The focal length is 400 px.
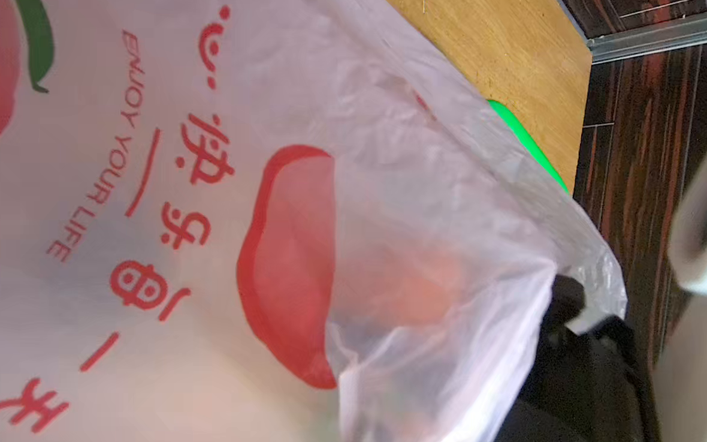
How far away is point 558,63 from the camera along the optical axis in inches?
25.47

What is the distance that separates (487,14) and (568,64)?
254 millimetres

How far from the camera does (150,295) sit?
170 millimetres

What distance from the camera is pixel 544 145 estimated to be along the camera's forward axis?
0.633 meters

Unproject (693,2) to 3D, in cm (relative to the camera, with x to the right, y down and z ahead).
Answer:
(51.9, -31.2, 64.3)

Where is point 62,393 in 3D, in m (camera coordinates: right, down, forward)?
(-0.111, 0.062, 0.148)

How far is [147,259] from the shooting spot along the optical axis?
0.558 ft

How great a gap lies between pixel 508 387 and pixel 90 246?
0.165 m

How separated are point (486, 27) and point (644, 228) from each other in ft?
1.445

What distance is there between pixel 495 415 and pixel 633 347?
0.297 ft

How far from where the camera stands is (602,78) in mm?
781

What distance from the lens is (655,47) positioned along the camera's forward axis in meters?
0.721

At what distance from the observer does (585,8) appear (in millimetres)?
693

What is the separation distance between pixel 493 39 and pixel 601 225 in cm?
41.3

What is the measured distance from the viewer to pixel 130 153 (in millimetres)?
168

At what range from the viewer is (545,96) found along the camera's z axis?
62.1 centimetres

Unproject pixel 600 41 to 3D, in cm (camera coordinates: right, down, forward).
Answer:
(45.0, -30.4, 76.1)
